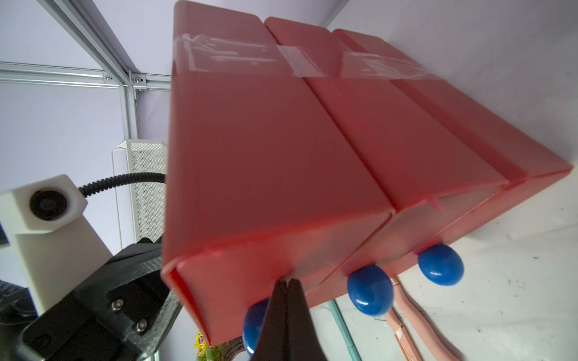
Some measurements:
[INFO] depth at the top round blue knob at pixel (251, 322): 4.1 in
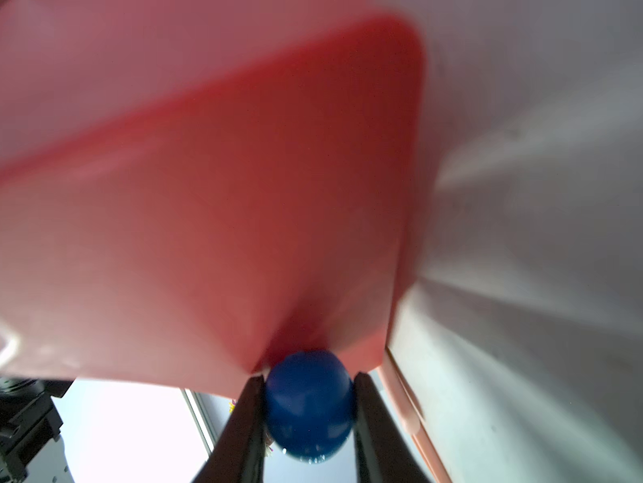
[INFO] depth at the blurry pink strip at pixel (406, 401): 6.9 in
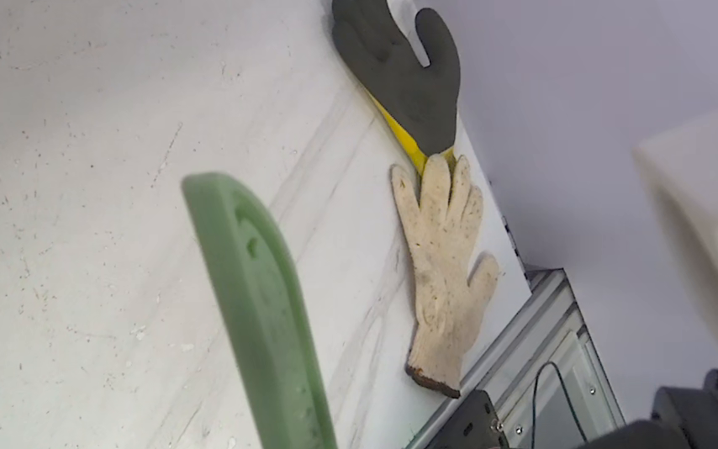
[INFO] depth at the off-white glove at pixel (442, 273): 22.7 in
